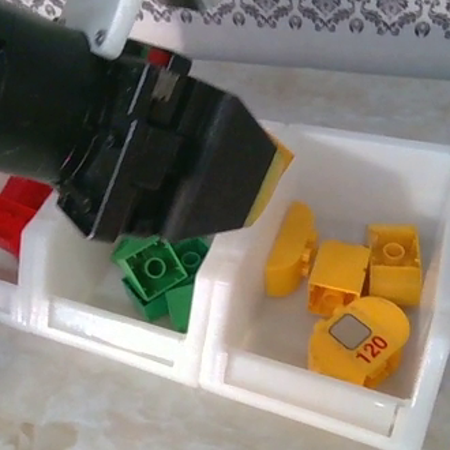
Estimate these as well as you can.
If the green brick at pixel [180, 297] had been mistakenly moved to exactly where the orange lego at pixel [396, 251] is, which way would it need to go back in the image, left or right? left
Coming at the orange lego at pixel [396, 251] from the side opposite the gripper: is that from the right or left in the image? right
